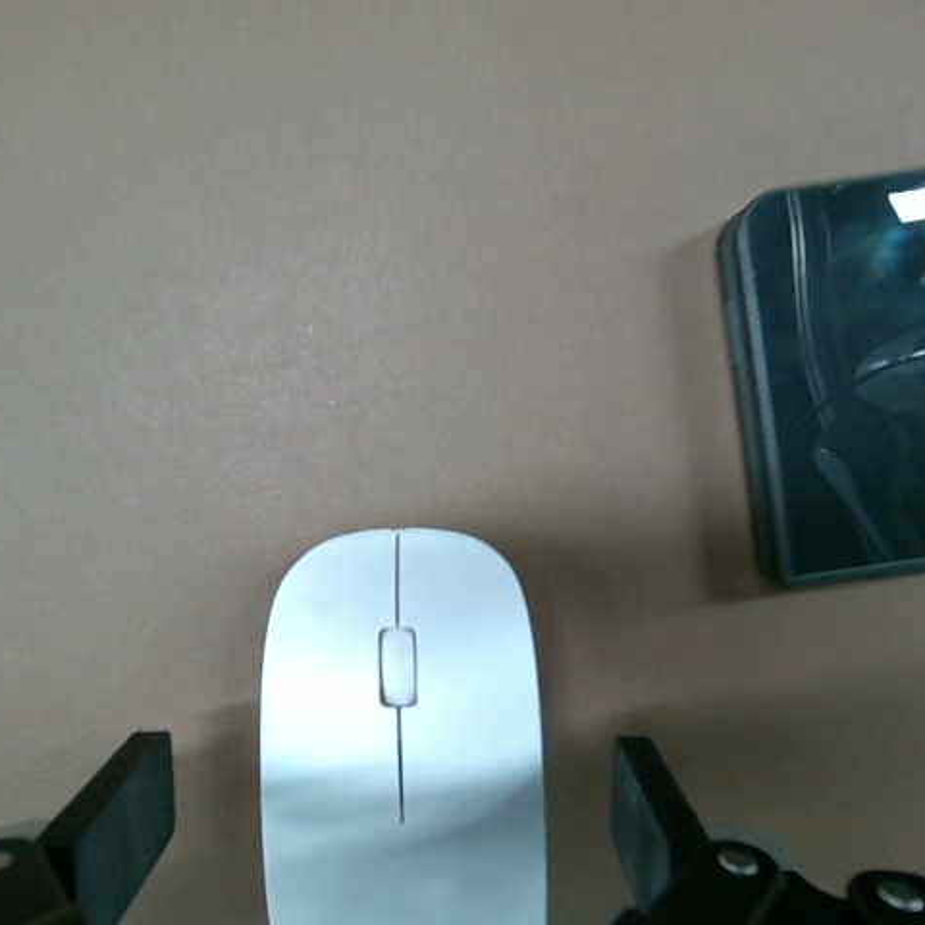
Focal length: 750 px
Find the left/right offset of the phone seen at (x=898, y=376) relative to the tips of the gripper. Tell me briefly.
Should be 10.8 centimetres to the right.
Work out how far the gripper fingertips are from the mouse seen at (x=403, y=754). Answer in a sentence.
It measures 2.5 centimetres.
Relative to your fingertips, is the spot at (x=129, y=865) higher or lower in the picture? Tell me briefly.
The spot at (x=129, y=865) is lower in the picture.
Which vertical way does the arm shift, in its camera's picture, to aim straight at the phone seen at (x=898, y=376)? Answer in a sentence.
Camera frame says up.
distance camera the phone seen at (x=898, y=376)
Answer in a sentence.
The camera is 15.8 centimetres from the phone seen at (x=898, y=376).
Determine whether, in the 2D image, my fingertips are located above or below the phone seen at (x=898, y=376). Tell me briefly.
The fingertips appear below the phone seen at (x=898, y=376) in the 2D image.
